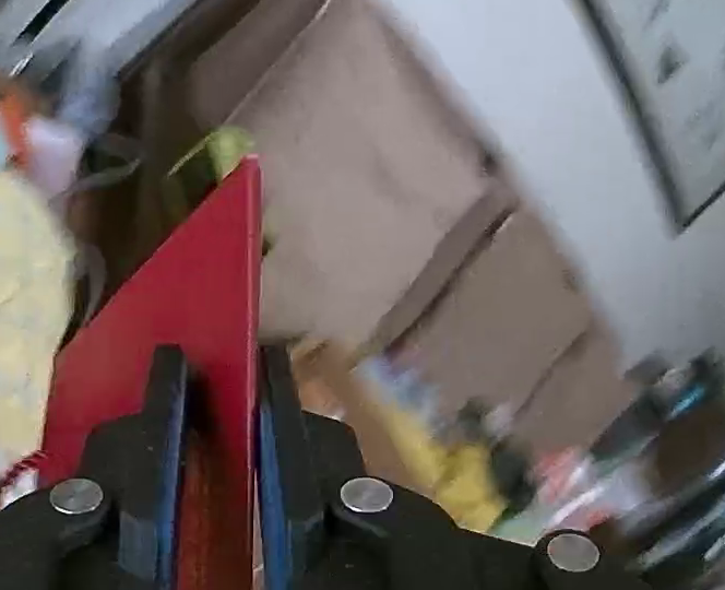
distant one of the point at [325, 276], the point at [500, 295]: point at [500, 295]
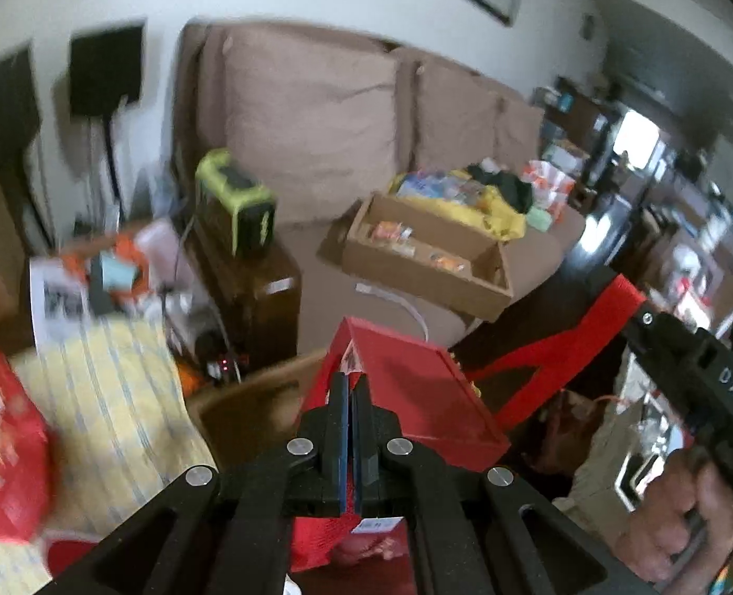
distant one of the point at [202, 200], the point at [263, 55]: point at [263, 55]
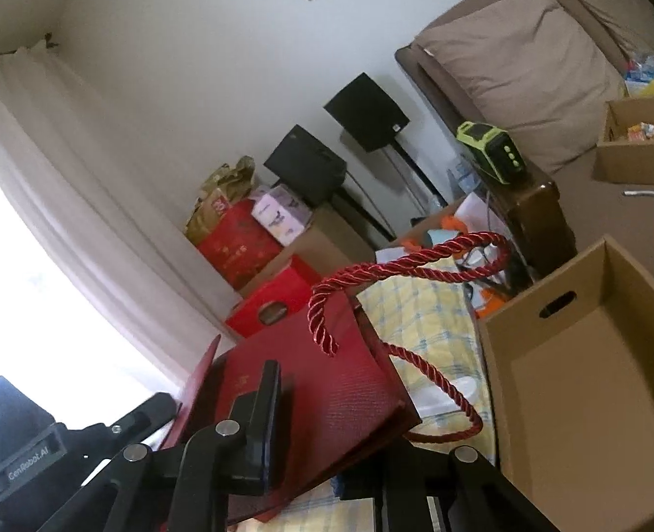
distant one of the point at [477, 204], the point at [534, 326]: point at [477, 204]
